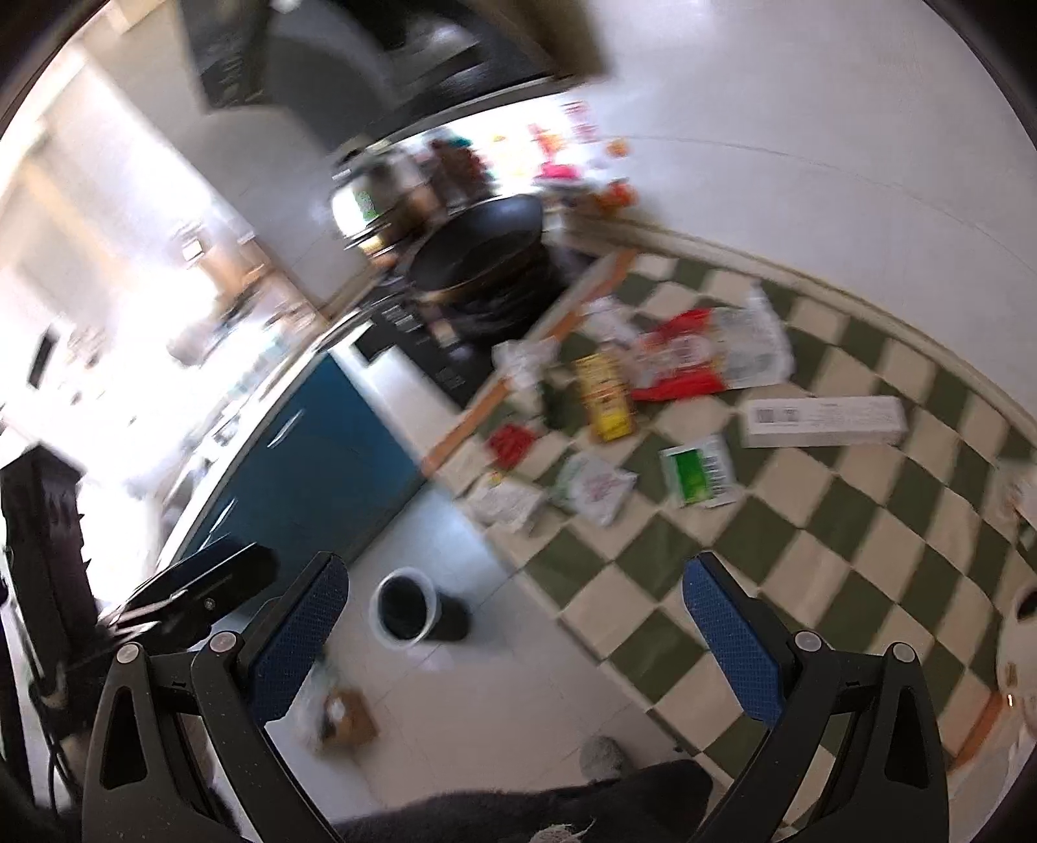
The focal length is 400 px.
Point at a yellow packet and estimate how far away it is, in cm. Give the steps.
Position in the image: (606, 396)
Endpoints: (583, 403), (627, 389)
Size in the image = √((627 − 583)² + (403 − 389)²) = 46 px
Actual size ≈ 5.9 cm
Distance from the camera = focal length × actual size ÷ size in the image = 400 × 5.9 ÷ 46 = 51.3 cm
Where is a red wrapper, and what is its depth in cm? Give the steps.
Position in the image: (512, 443)
Endpoints: (495, 466), (522, 424)
Size in the image = √((522 − 495)² + (466 − 424)²) = 50 px
Actual size ≈ 6.7 cm
Distance from the camera = focal length × actual size ÷ size in the image = 400 × 6.7 ÷ 50 = 53.6 cm
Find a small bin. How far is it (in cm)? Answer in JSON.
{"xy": [407, 608], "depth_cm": 122.9}
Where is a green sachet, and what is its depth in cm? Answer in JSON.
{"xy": [699, 471], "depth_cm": 39.6}
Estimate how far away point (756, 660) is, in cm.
6.5
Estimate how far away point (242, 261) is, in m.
0.904
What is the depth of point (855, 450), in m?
0.312
